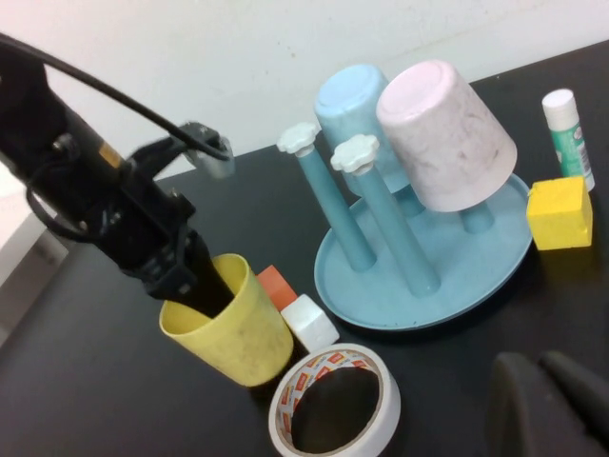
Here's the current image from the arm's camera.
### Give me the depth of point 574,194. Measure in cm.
I'd say 36.6 cm.

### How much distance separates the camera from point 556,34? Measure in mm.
535 mm from the camera.

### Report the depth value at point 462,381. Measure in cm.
Roughly 34.9 cm from the viewpoint.

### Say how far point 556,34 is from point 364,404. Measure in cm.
Somewhere around 39.1 cm.

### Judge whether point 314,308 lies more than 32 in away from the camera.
no

